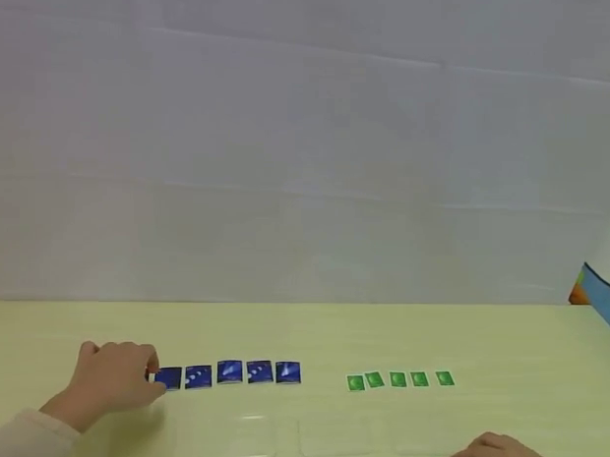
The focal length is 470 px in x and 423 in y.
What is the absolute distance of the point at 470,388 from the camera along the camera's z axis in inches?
23.31

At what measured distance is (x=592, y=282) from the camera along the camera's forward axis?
29.40 inches

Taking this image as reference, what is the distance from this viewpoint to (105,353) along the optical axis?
0.480m

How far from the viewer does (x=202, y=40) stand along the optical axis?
525mm

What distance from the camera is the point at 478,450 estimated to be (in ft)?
1.551

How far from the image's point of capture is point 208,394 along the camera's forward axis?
560 mm

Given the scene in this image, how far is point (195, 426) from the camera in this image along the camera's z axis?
51.7 centimetres

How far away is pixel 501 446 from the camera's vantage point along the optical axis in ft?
1.523

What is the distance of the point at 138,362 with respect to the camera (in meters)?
0.478

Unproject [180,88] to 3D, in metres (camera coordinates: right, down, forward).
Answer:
(-0.137, -0.170, 0.540)
